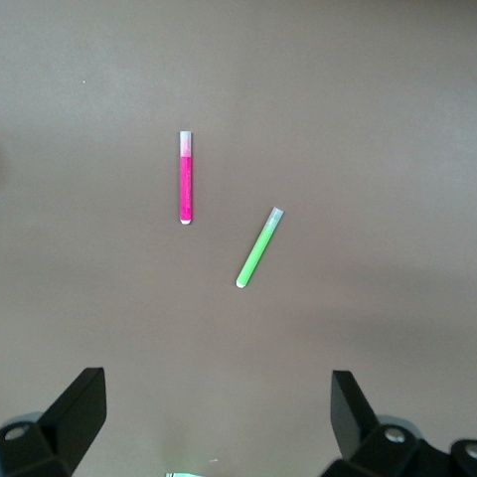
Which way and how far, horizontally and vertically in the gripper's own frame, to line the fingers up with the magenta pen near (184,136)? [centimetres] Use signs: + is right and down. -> (-7.5, -16.0)
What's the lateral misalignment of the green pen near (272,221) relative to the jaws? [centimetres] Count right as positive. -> 5.1
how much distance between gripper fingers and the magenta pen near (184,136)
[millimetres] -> 437
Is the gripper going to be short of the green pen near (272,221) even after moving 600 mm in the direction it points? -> nope
